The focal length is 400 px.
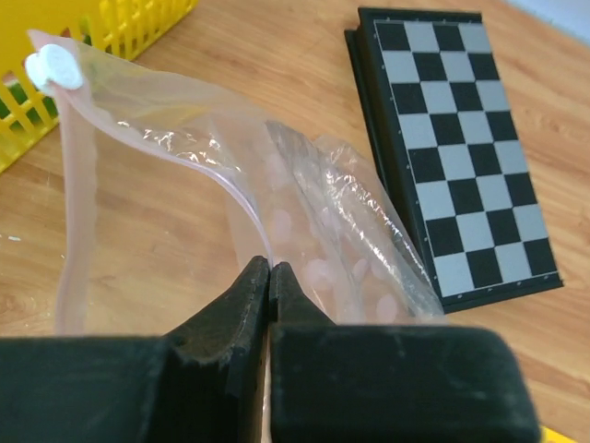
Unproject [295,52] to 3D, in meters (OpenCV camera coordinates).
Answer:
(0.000, -0.179, 0.417)

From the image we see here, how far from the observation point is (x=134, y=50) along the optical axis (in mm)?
344

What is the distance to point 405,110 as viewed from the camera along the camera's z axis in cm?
39.4

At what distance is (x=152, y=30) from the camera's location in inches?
13.53

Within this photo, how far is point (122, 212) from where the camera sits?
0.332 meters

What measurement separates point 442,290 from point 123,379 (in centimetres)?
36.5

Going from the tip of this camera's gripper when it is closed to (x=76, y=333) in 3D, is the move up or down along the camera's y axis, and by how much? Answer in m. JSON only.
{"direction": "down", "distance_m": 0.071}

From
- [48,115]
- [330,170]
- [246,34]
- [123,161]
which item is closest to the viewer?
[48,115]

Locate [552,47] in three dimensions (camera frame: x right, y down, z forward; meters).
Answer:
(0.348, -0.235, 0.536)

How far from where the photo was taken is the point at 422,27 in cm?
42.6

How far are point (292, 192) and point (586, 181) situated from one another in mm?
398

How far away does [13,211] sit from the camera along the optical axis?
0.309 m

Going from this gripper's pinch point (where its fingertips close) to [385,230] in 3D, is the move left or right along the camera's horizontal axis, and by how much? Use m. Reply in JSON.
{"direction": "right", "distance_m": 0.093}

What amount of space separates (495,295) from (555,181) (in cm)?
20.3

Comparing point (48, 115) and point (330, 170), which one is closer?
point (48, 115)

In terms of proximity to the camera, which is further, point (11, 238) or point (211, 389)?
point (11, 238)

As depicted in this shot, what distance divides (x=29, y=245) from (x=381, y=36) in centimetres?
37.9

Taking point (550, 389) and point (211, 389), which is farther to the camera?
point (550, 389)

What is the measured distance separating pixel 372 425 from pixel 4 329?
13.79 inches

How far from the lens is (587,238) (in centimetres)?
47.7

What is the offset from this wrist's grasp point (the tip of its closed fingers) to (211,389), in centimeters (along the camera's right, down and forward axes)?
(-0.1, 0.3, -10.2)

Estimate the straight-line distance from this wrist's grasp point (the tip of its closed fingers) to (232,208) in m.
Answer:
0.214

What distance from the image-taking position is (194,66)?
38.0cm

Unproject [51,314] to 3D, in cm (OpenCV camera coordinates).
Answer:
(-18.9, 7.2, 30.0)

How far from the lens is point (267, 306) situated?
0.107m

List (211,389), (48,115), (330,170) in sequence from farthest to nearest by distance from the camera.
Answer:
(330,170) → (48,115) → (211,389)

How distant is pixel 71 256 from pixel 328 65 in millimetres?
312
